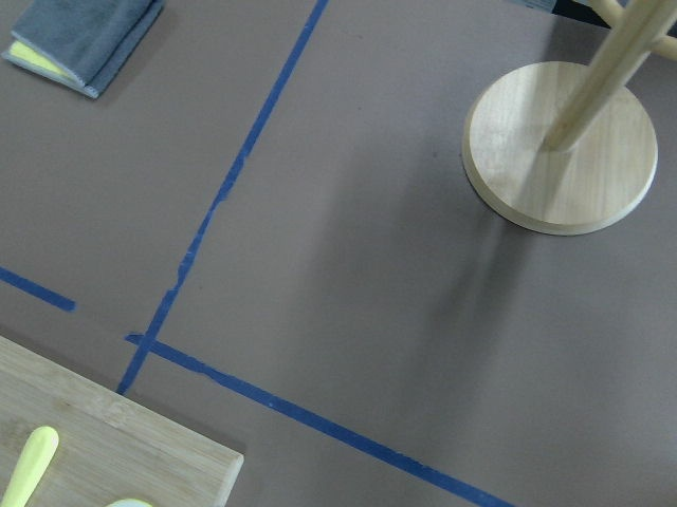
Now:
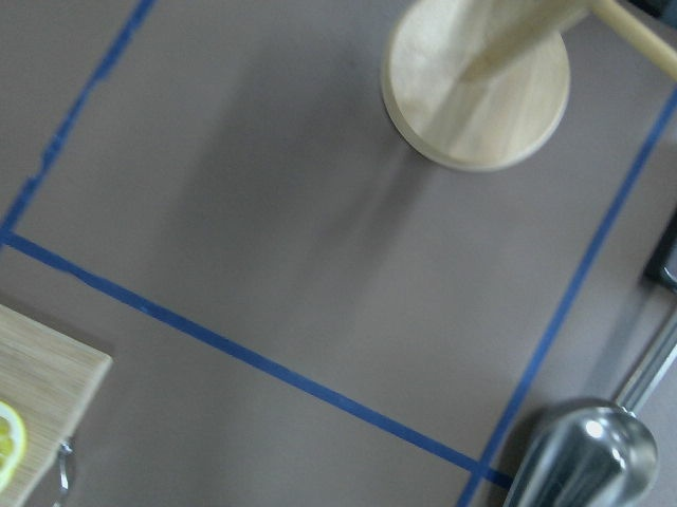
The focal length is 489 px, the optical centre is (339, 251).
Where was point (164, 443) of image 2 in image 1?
out of view
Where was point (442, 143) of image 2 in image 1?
[537, 211]
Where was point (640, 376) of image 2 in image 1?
out of view
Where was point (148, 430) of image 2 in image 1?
out of view
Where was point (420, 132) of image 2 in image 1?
[512, 204]
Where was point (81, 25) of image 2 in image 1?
[207, 165]
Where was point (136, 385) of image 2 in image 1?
[268, 482]
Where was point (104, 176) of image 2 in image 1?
[229, 284]
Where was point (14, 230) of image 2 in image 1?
[157, 338]
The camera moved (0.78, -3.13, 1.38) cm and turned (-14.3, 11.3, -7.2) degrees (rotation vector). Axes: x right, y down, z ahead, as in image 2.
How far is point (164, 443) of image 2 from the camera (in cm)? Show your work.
In image 1: out of view, so can't triangulate
Depth ~ 36.0 cm
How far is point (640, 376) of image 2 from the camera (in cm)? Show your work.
In image 1: out of view, so can't triangulate
Depth ~ 35.8 cm
